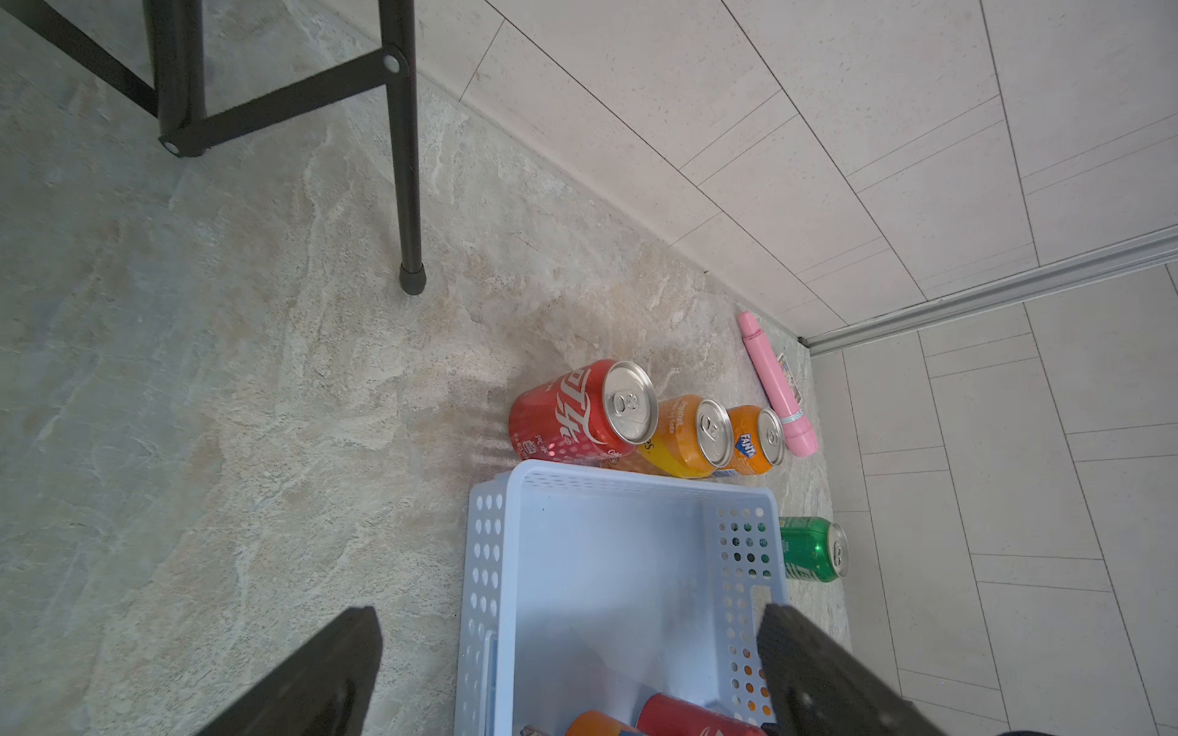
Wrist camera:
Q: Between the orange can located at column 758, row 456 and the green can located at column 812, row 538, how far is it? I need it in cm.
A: roughly 13.3 cm
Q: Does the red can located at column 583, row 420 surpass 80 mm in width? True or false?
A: false
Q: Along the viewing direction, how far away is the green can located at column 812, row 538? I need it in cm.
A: roughly 43.3 cm
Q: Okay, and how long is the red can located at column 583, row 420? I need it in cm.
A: roughly 11.5 cm
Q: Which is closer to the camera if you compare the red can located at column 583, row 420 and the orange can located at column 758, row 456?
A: the red can
